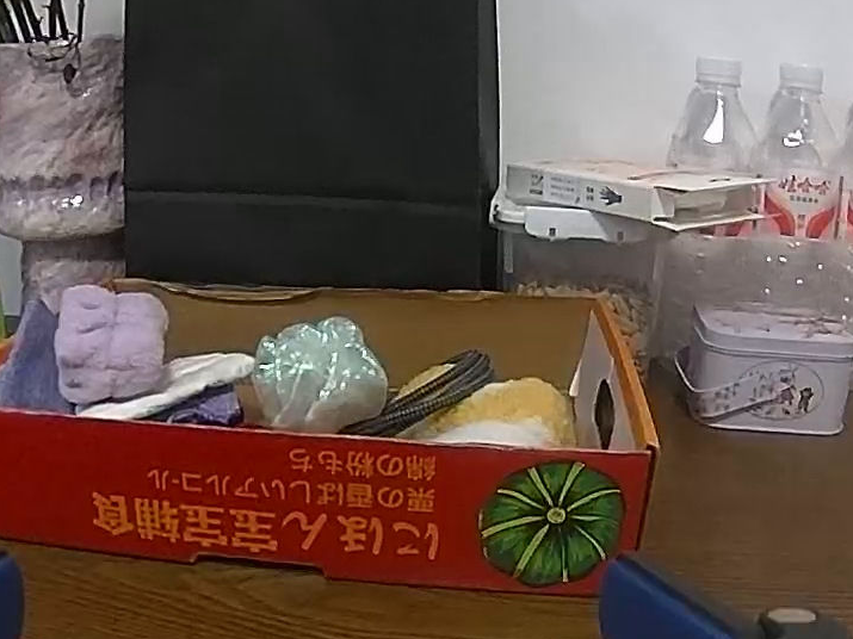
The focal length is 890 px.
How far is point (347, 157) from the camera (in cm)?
55.6
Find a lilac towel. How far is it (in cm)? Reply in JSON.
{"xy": [112, 342], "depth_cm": 43.5}
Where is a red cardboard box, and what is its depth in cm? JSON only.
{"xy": [289, 521], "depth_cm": 36.4}
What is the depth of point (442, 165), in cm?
53.4
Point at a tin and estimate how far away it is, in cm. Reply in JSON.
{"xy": [766, 366], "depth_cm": 48.7}
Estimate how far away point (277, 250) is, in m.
0.587
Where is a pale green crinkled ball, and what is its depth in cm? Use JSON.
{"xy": [319, 372], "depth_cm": 42.2}
